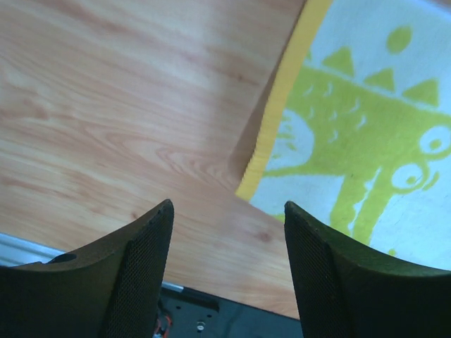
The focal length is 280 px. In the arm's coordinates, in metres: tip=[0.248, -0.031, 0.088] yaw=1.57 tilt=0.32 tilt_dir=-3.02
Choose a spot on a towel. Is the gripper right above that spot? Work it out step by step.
Towel: pixel (353, 147)
Going straight down, the gripper lands at: (233, 141)
Offset right in the picture ≈ 0.096 m
Offset up in the picture ≈ -0.002 m
Picture right, in the arm's axes = (cos(yaw), sin(yaw)) = (cos(1.57), sin(1.57)) = (0.001, 1.000)
Picture up, in the arm's axes = (-sin(yaw), cos(yaw)) = (-1.000, 0.001)
Move = offset right · picture right + offset up · picture up = 0.096 · (0.001, 1.000) + (-0.002) · (-1.000, 0.001) = (0.002, 0.096) m
Goal = tip + move = (0.248, -0.031) + (0.002, 0.096) = (0.250, 0.065) m
Distance to move = √(0.002² + 0.096²) = 0.096 m
Lined up (within 0.02 m)? 0.096 ≥ 0.02, so no
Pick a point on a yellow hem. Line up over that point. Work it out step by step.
Yellow hem: pixel (284, 88)
Going straight down, the gripper lands at: (233, 141)
Offset right in the picture ≈ 0.036 m
Offset up in the picture ≈ 0.044 m
Picture right, in the arm's axes = (cos(yaw), sin(yaw)) = (cos(1.57), sin(1.57)) = (0.001, 1.000)
Picture up, in the arm's axes = (-sin(yaw), cos(yaw)) = (-1.000, 0.001)
Move = offset right · picture right + offset up · picture up = 0.036 · (0.001, 1.000) + 0.044 · (-1.000, 0.001) = (-0.044, 0.036) m
Goal = tip + move = (0.248, -0.031) + (-0.044, 0.036) = (0.204, 0.005) m
Distance to move = √((-0.044)² + 0.036²) = 0.057 m
Lined up before the move (within 0.02 m)? 0.057 ≥ 0.02, so no
